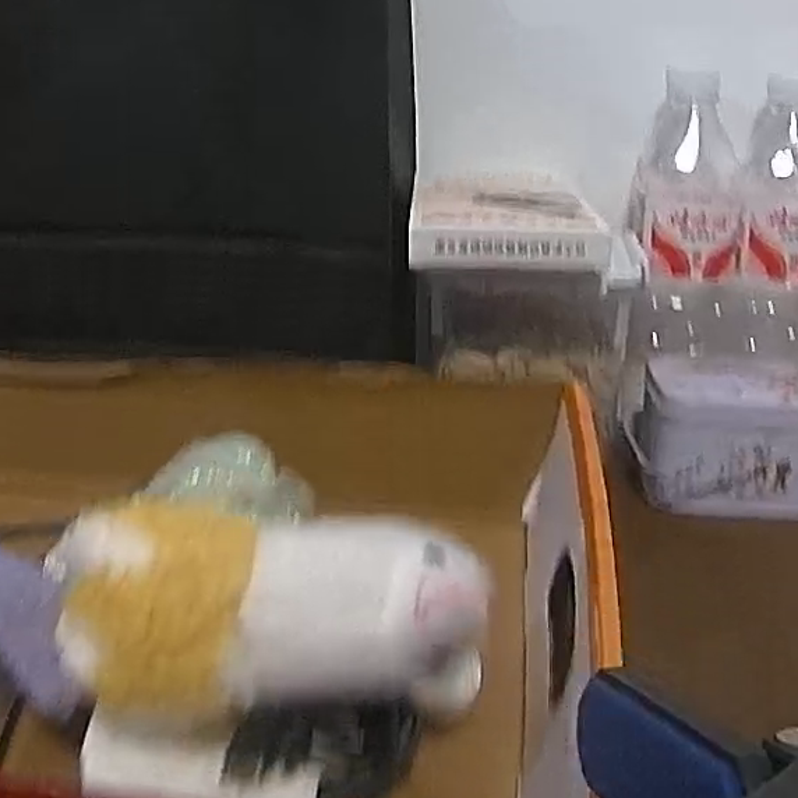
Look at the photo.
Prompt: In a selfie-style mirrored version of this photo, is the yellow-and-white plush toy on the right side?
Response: yes

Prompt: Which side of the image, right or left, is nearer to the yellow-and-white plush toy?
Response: left

